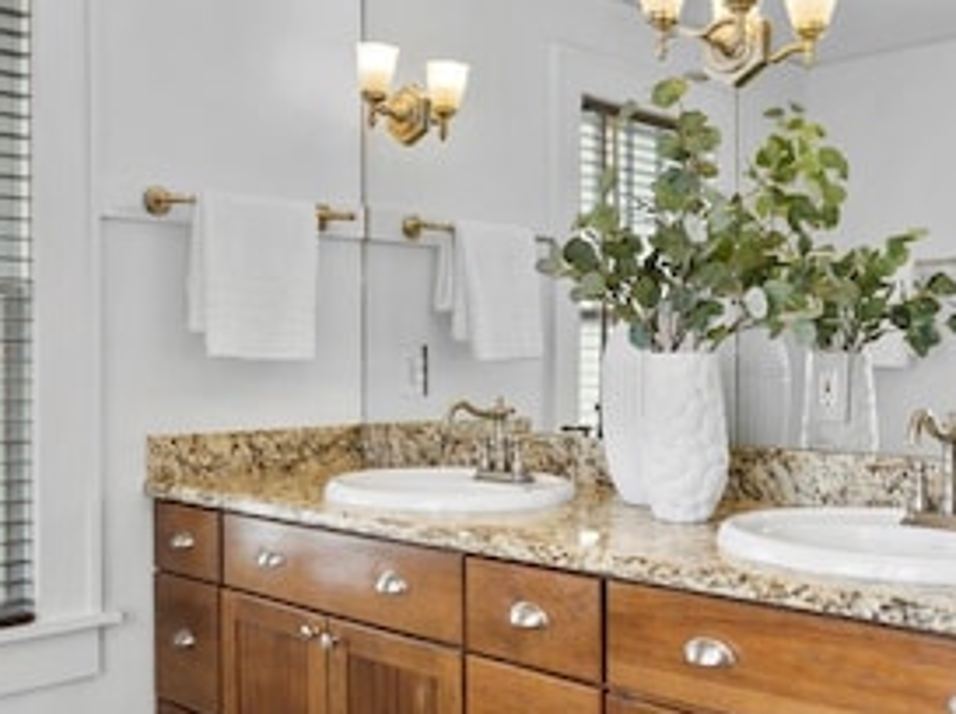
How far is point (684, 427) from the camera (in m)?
1.992
